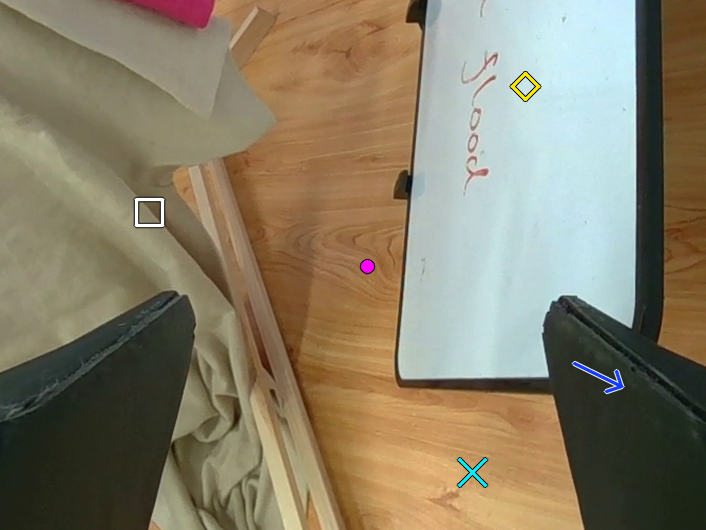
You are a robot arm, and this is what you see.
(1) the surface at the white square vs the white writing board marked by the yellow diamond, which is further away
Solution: surface at the white square
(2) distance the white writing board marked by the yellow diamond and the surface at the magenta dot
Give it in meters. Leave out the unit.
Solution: 0.276
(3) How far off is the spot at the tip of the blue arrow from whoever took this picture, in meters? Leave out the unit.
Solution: 0.103
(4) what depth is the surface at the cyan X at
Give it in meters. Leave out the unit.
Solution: 0.431
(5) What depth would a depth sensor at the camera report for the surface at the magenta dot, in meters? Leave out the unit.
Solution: 0.538
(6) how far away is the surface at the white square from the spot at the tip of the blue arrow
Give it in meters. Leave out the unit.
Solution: 0.382
